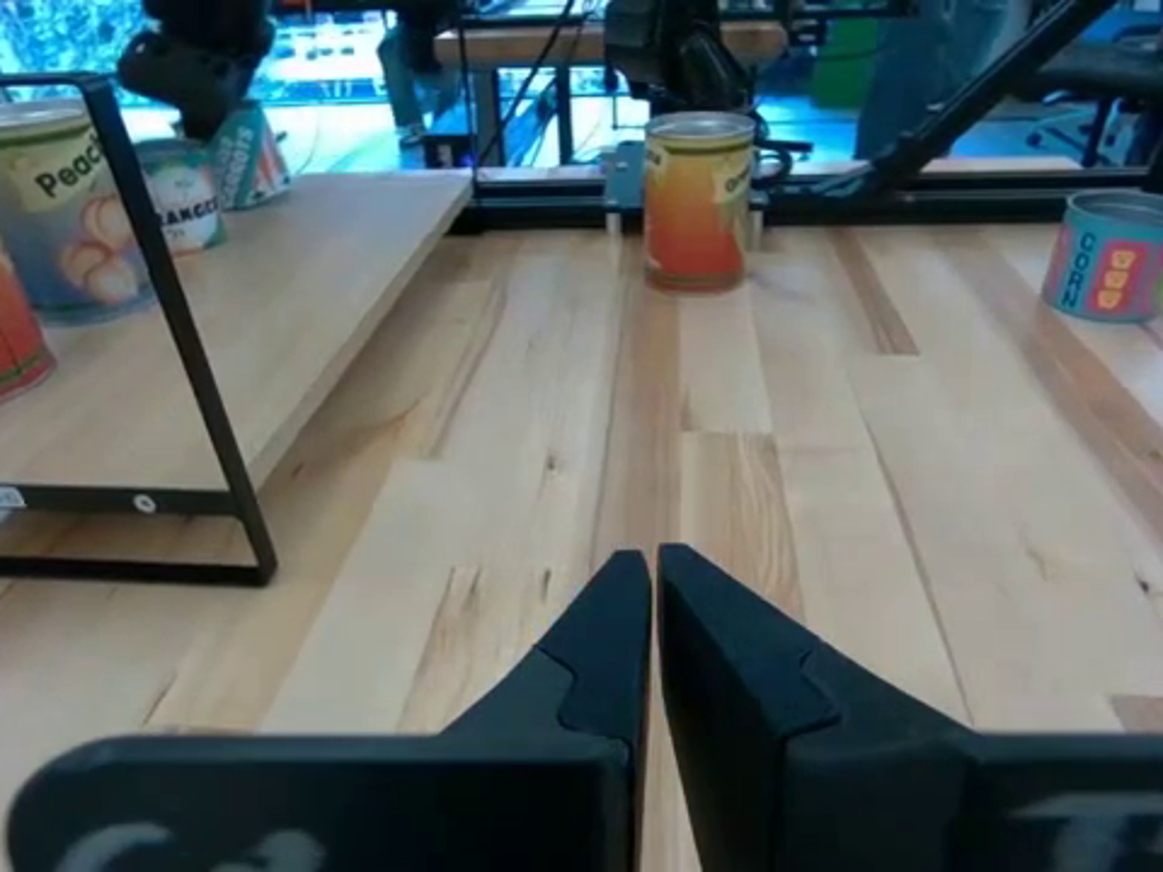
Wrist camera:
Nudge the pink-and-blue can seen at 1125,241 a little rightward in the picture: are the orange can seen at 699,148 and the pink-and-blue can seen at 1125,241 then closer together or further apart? Further apart.
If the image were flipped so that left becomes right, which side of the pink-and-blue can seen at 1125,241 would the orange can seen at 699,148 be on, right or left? Right.
